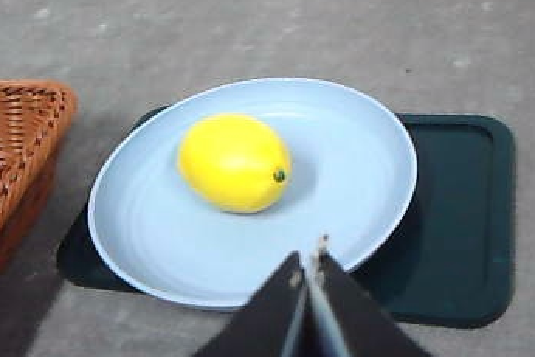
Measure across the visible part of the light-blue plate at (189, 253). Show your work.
Actual size ≈ 19.1 cm
Opposite edges: (95, 241), (408, 137)
Apparent size = √((408 - 95)² + (241 - 137)²) = 330 px
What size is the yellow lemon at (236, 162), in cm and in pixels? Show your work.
Actual size ≈ 6.6 cm
Opposite edges: (189, 131), (281, 192)
Apparent size = √((281 - 189)² + (192 - 131)²) = 110 px
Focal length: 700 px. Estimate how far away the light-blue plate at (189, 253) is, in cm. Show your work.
Distance = focal length × actual size / apparent size = 700 × 19.1 / 330 = 40.5 cm
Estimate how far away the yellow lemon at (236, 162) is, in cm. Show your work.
Distance = focal length × actual size / apparent size = 700 × 6.6 / 110 = 42.0 cm
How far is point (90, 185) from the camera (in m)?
0.47
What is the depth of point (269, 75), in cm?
54.6
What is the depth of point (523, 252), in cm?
38.5
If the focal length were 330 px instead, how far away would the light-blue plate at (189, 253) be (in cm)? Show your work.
Distance = focal length × actual size / apparent size = 330 × 19.1 / 330 = 19.1 cm
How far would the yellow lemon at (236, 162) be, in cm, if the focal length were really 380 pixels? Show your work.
Distance = focal length × actual size / apparent size = 380 × 6.6 / 110 = 22.8 cm
